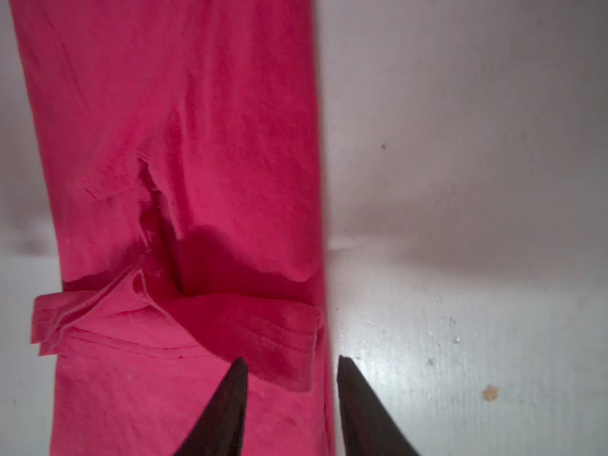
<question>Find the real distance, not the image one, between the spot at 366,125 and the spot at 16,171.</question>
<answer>30.9 cm.</answer>
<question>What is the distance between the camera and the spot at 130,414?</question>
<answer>18.1 cm.</answer>
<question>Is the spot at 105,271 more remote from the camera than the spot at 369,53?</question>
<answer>Yes.</answer>
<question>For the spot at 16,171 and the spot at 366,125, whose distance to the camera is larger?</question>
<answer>The spot at 16,171.</answer>
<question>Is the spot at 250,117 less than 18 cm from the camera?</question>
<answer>Yes.</answer>
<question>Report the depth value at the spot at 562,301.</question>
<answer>11.1 cm.</answer>
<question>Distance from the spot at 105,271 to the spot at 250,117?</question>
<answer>15.4 cm.</answer>
